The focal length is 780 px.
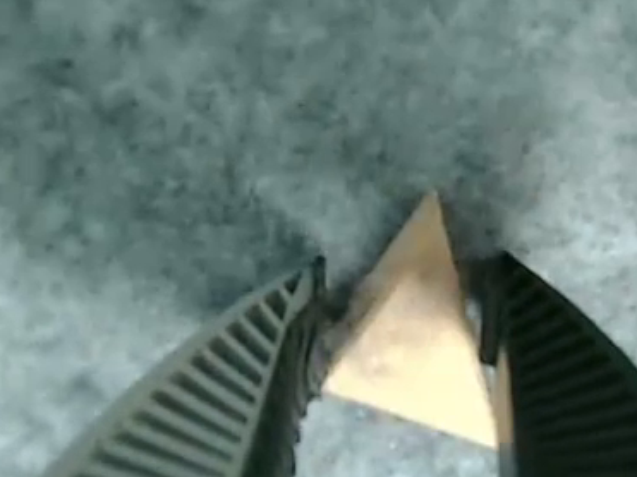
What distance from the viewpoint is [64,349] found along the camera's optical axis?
0.120 meters

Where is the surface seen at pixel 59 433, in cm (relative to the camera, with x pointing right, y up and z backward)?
(-4.1, -3.0, -13.1)

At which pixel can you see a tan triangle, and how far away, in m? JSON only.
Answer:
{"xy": [411, 337], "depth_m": 0.120}

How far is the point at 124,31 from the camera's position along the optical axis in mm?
95

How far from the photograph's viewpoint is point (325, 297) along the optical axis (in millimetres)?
123

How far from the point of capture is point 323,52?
0.101 metres

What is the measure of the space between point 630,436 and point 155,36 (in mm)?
73

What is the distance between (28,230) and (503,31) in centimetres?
6.9

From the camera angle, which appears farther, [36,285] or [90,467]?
[36,285]

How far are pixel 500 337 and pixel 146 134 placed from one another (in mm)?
56

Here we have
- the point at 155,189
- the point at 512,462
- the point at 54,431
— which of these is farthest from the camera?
the point at 54,431

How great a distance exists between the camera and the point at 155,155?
105 millimetres

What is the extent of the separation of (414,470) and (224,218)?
0.069 metres

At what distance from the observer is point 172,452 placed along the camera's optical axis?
0.295ft

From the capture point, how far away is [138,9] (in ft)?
0.309

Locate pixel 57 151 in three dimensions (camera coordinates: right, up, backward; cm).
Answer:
(-3.3, 1.1, -10.3)

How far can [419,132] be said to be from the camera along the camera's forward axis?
11.1 centimetres
